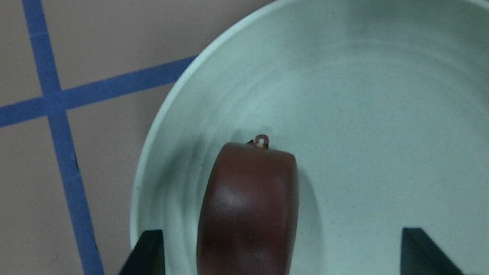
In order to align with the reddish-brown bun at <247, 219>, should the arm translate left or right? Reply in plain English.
Should be left.
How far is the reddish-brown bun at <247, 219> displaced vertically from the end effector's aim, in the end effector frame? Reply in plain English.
Nudge it 1.5 cm up.
